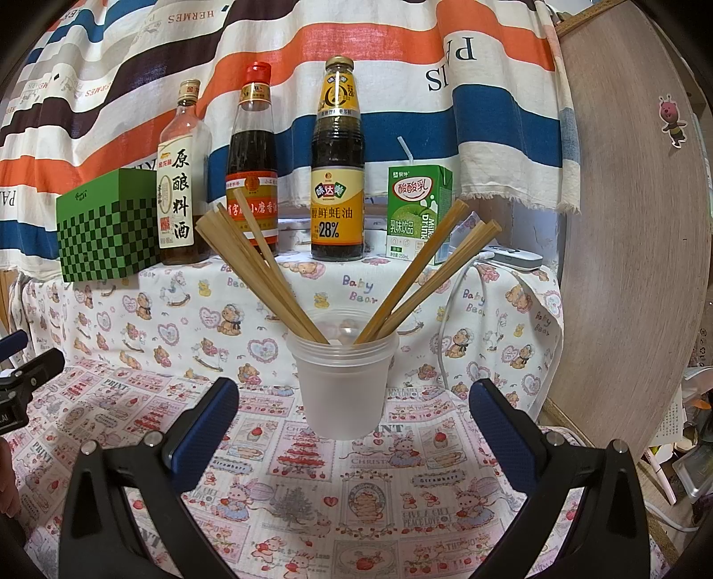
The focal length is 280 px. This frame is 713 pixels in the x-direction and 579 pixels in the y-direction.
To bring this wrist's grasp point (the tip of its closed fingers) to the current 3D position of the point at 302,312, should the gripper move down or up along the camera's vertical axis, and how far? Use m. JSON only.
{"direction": "up", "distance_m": 0.027}

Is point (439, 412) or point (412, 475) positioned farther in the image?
point (439, 412)

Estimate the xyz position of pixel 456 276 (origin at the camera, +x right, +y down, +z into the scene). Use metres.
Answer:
(0.108, -0.026, 0.276)

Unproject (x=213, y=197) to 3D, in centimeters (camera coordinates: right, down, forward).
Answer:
(-18.3, -13.4, 30.3)

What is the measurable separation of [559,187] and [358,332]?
0.29 metres

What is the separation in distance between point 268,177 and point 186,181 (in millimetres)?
105

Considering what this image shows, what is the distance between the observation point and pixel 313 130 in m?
0.27

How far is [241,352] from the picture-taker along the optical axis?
29.6 centimetres

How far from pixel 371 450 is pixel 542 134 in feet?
1.24

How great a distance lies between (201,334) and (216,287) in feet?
0.22

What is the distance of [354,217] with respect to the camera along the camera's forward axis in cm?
27.4

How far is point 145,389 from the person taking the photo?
0.26m

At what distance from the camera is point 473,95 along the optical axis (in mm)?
188

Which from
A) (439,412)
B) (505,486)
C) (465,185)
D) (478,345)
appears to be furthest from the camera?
(478,345)

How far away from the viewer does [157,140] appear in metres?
0.30

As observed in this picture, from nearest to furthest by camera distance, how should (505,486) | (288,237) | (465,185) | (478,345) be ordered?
1. (505,486)
2. (465,185)
3. (478,345)
4. (288,237)

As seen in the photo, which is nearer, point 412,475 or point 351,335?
point 412,475

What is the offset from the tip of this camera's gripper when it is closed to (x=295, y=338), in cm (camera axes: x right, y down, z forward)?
(-4.8, -0.7, 8.2)

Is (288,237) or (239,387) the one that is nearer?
(239,387)

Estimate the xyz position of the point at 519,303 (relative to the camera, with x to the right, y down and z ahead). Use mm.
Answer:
(194, 3, 281)

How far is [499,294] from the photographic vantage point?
0.27 meters

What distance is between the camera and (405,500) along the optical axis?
0.533 ft

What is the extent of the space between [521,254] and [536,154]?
0.12 meters

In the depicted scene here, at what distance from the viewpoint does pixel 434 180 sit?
0.836ft

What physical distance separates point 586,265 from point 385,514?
0.31m

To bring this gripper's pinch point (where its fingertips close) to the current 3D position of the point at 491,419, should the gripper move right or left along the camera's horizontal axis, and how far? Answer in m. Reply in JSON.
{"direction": "right", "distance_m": 0.049}

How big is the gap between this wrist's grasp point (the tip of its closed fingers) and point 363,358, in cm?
7.0
